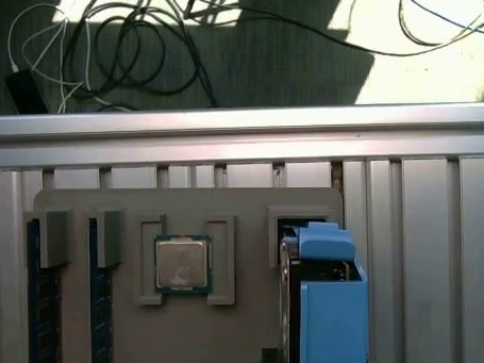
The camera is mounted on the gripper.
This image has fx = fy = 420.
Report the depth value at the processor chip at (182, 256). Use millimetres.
About 267 mm
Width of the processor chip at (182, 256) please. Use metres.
About 0.035 m
